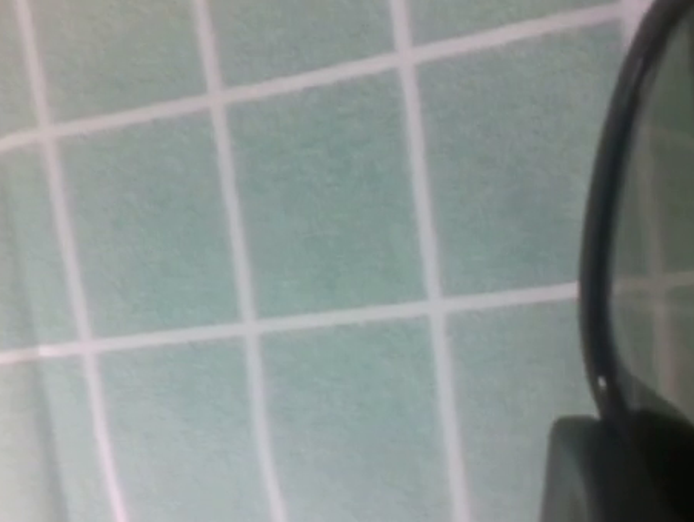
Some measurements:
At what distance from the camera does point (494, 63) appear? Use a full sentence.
The depth at point (494, 63) is 17.7 cm.
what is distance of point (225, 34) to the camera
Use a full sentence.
Seen from the camera, point (225, 34) lies at a depth of 19.2 cm.
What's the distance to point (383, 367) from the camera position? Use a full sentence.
Relative to the camera, point (383, 367) sits at a depth of 18.7 cm.
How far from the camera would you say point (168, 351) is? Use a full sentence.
Looking through the camera, point (168, 351) is about 20.2 cm away.
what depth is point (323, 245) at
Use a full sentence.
From the lens, point (323, 245) is about 18.9 cm away.
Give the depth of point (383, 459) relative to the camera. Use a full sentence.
The photo places point (383, 459) at a depth of 18.9 cm.
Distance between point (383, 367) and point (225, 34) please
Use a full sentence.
The actual distance between point (383, 367) and point (225, 34) is close to 7.5 cm.
